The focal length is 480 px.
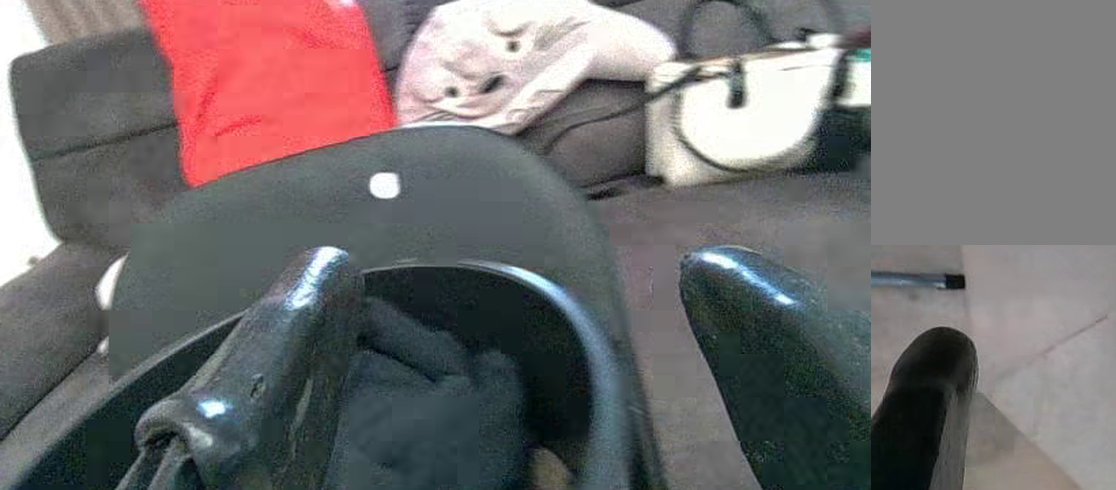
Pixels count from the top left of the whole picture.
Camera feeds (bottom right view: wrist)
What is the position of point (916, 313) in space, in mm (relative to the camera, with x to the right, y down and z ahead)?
(-114, -80, 710)

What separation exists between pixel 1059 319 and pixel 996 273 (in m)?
0.111

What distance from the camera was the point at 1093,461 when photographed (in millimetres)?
656

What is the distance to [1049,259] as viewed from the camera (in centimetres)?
65.0

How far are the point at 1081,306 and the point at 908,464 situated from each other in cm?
60.4

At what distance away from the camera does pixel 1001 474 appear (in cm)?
69.5

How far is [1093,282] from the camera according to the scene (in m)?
0.635

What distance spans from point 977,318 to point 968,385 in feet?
1.958

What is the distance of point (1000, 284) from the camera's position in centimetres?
67.2

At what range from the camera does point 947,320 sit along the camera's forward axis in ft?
2.282

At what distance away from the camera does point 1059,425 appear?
2.182 ft

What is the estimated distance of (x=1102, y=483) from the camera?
0.655 meters

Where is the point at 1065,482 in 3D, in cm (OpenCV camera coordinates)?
(10.1, 16.1, 67.0)

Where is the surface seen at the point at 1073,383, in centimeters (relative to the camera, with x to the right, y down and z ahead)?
(11.1, 2.3, 65.4)

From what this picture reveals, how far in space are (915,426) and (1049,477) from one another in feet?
2.080

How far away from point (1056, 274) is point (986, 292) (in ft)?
0.343

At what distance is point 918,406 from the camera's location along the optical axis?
0.069 metres
